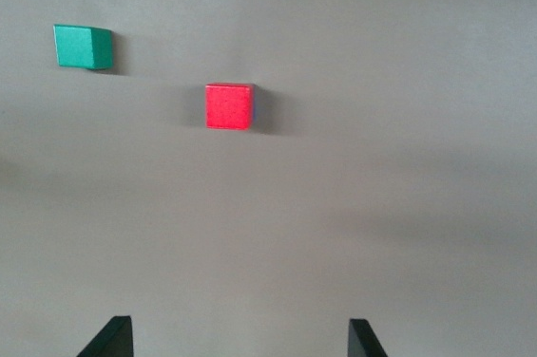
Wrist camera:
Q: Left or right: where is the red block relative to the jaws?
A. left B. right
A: A
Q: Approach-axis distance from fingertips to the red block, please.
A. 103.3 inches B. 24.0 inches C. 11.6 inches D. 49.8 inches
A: C
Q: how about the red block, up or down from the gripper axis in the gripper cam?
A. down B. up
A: B
